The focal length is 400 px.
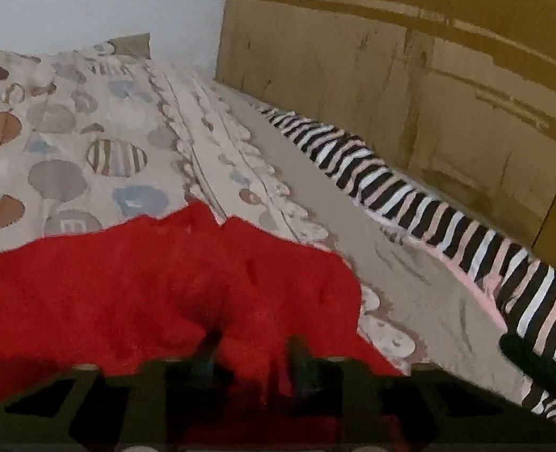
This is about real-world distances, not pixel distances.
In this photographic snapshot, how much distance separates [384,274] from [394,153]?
2.018 feet

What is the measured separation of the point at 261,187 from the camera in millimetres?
449

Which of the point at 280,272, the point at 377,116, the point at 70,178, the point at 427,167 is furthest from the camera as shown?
the point at 377,116

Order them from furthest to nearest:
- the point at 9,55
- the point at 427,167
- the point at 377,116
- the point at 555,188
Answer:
the point at 377,116 → the point at 427,167 → the point at 555,188 → the point at 9,55

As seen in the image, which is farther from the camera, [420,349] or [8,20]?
[8,20]

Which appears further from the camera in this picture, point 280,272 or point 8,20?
point 8,20

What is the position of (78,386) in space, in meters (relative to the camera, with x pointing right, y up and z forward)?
(-0.047, -0.038, 0.079)

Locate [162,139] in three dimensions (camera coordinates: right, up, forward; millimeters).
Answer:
(-154, 118, 505)

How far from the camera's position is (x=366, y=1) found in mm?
853

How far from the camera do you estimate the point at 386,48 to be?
0.846 meters

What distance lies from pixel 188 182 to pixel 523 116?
0.620 metres

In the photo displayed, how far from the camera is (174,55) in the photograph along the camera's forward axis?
136.8 centimetres

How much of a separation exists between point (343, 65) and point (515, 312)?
776 mm

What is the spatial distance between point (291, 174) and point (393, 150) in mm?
477

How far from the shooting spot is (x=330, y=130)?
738mm

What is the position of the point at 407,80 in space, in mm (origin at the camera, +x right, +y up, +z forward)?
(297, 334, 821)

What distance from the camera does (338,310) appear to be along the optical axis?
23.8 centimetres

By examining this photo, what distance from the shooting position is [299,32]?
107.1 cm

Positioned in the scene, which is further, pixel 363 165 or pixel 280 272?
pixel 363 165

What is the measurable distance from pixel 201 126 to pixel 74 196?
0.234 metres

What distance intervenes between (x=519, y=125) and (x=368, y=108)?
39.1 cm

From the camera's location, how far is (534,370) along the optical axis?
0.174 meters

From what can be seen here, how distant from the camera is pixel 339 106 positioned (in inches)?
39.73
